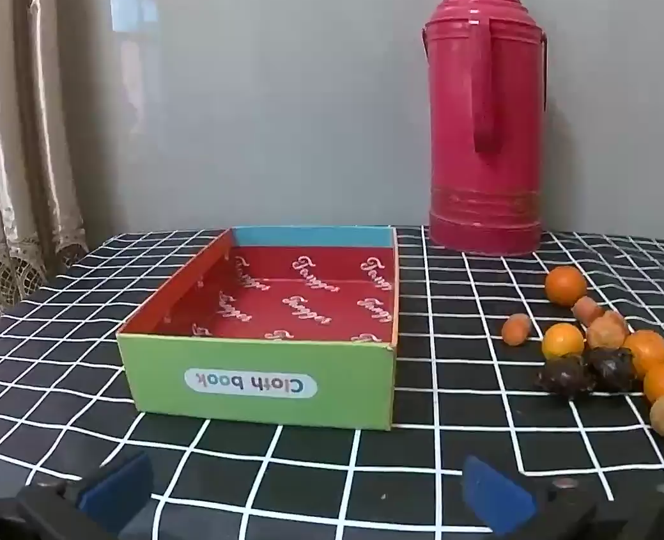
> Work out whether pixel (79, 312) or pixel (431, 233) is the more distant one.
Pixel (431, 233)
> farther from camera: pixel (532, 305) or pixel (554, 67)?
Pixel (554, 67)
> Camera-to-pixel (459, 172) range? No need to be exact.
21 in
